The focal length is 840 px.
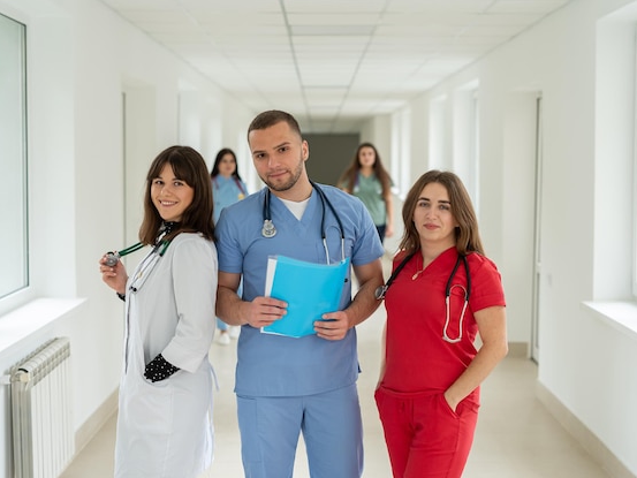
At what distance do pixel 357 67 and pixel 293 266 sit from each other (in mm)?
6052

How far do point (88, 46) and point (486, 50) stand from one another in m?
3.47

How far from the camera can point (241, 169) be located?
43.4ft

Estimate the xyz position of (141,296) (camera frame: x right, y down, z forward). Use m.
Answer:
(-0.51, 0.17, 2.42)

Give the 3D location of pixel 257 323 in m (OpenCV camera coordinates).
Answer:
(-0.17, 0.24, 2.38)

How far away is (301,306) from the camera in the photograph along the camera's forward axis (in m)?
2.40

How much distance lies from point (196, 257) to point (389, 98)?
387 inches

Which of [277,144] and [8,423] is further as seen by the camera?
[8,423]

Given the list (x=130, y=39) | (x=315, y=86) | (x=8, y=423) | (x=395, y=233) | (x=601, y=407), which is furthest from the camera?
(x=395, y=233)

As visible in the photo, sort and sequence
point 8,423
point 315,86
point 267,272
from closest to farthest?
point 267,272 < point 8,423 < point 315,86

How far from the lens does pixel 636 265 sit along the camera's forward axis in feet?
13.9

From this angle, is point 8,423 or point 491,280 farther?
point 8,423

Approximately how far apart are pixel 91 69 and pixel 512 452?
3010 mm

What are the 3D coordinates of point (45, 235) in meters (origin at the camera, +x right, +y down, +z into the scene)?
(-1.37, -0.02, 4.20)

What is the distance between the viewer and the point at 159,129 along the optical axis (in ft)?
20.9

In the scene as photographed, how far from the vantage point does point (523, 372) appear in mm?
6148

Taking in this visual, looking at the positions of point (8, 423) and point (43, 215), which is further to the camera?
point (43, 215)

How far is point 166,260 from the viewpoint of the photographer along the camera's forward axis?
2.40 m

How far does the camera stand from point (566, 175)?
15.8ft

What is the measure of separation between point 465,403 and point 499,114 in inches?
174

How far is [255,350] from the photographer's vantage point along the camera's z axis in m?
2.52

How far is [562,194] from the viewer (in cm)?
488

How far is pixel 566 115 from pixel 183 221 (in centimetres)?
302
